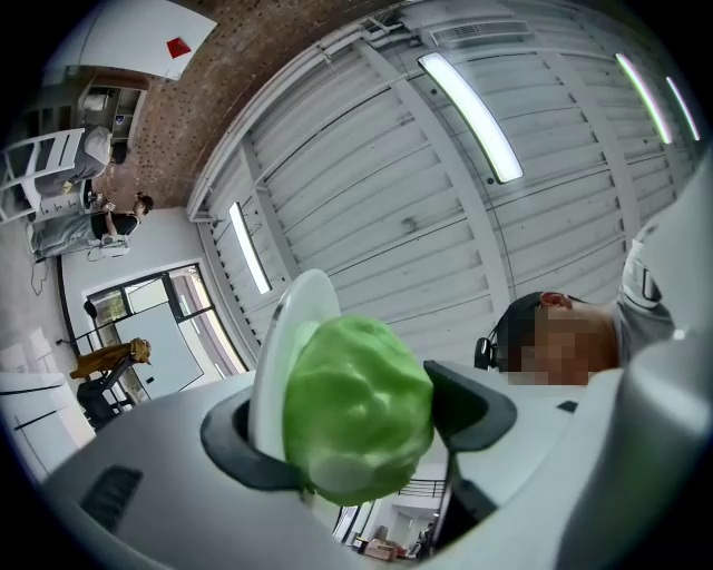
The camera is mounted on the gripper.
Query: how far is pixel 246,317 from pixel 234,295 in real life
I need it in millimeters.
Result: 484
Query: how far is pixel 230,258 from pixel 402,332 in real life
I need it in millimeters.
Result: 3006
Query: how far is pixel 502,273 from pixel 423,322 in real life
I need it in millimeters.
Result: 866
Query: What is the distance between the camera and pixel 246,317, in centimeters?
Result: 280.3
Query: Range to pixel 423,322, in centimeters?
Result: 163.4
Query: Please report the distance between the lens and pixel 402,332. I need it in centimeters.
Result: 175.0
